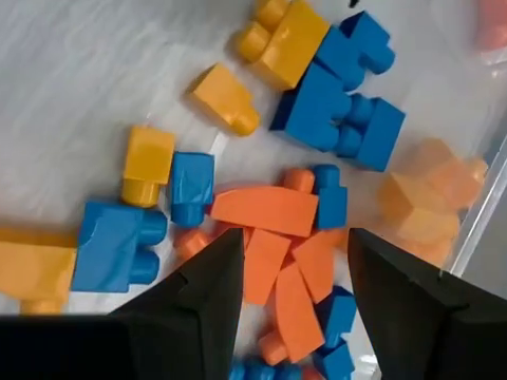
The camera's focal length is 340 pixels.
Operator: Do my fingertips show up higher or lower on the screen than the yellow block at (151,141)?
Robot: lower
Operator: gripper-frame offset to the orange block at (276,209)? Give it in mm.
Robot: 1 mm to the right / 63 mm down / 171 mm forward
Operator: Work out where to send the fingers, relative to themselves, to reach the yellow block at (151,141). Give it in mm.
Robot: 89 mm to the left / 1 mm up / 144 mm forward
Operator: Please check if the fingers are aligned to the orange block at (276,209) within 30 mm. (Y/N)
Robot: N
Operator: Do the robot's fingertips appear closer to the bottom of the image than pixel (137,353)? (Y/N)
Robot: N
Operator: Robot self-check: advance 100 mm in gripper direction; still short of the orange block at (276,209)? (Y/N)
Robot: Y
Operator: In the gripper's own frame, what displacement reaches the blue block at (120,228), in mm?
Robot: 111 mm to the left / 56 mm down / 121 mm forward
